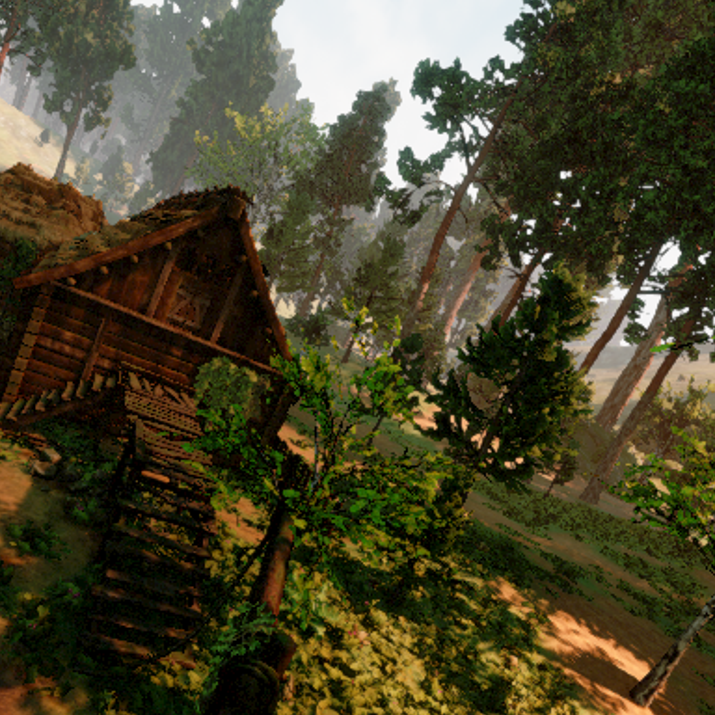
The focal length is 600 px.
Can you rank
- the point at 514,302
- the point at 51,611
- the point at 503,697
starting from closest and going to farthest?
the point at 51,611 < the point at 503,697 < the point at 514,302

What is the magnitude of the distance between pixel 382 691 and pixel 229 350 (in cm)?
1129

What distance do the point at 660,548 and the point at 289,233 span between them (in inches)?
1557

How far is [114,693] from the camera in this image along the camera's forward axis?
22.9 feet

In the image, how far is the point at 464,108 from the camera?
44.8 metres

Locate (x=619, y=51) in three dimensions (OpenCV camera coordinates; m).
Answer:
(16.55, -19.48, 44.57)

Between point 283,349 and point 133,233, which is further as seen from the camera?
point 283,349

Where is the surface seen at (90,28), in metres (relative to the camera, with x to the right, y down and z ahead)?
(-32.80, -39.24, 74.49)

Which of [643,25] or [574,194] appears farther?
[643,25]

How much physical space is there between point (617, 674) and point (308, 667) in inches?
376

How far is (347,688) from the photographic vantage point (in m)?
9.08

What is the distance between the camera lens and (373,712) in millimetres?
9054

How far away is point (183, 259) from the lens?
28.2 meters

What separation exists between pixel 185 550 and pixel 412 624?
6.15 m

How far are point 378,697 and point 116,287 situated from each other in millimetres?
12951

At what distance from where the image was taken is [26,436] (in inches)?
541

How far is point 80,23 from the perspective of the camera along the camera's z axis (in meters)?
73.1

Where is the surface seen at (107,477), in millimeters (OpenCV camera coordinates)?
(-5575, 2664, 12380)

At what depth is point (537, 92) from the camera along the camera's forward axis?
146ft

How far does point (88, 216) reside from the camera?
1173 inches

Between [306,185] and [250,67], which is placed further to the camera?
[250,67]

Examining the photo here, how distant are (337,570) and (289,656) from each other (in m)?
10.2

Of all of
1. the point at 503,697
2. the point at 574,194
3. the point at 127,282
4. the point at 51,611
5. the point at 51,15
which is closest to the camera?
the point at 51,611
